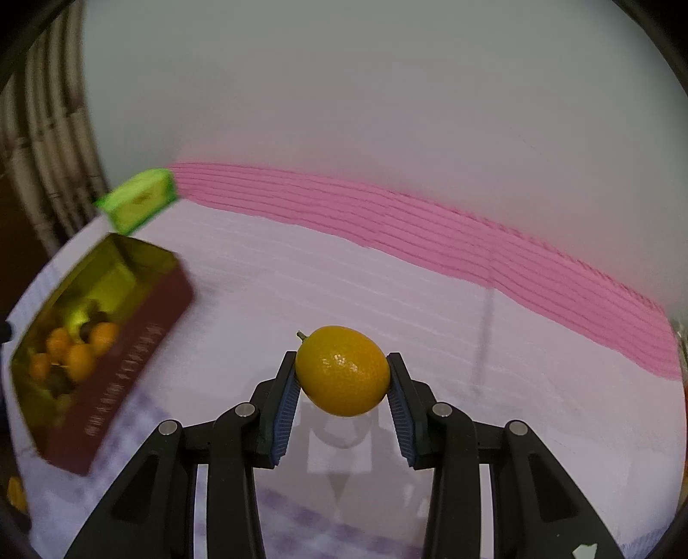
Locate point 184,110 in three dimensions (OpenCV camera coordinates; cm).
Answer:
(-34.1, -39.5, 40.0)

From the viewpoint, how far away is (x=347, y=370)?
0.311 feet

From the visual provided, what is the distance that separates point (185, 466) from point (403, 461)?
0.14 meters

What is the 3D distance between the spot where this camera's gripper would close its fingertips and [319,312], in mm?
103

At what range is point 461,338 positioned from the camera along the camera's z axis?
20.9cm

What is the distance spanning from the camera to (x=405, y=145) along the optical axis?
32.1 cm

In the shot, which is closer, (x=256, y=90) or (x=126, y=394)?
(x=126, y=394)

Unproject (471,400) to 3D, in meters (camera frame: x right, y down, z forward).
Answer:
(0.098, 0.082, 0.170)

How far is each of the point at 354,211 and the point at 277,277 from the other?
14.4 cm

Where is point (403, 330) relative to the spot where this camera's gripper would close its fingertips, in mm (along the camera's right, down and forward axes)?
(51, -4, 88)

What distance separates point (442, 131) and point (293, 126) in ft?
0.76

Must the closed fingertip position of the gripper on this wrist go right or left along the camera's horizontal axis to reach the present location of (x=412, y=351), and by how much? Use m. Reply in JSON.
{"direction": "right", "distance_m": 0.055}

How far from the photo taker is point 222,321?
0.715 feet

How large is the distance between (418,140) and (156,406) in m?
0.41

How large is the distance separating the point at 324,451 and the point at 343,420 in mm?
26

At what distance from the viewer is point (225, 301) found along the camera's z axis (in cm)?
23.4

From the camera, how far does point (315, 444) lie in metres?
0.15

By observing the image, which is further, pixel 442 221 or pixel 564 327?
pixel 442 221

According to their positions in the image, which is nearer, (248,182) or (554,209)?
(554,209)

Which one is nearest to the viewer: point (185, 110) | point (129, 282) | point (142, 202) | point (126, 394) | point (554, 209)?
point (126, 394)

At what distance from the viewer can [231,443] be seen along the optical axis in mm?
61

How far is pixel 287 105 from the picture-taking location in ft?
1.11

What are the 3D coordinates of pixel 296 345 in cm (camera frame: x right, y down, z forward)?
(-3.5, 4.2, 20.6)

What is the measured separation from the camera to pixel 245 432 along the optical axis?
0.07 metres

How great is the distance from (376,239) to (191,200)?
309 mm

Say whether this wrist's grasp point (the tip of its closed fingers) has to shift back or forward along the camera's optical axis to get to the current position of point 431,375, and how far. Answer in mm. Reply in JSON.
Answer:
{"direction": "forward", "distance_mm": 59}

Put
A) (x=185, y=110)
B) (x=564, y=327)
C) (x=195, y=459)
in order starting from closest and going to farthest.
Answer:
(x=195, y=459) → (x=564, y=327) → (x=185, y=110)
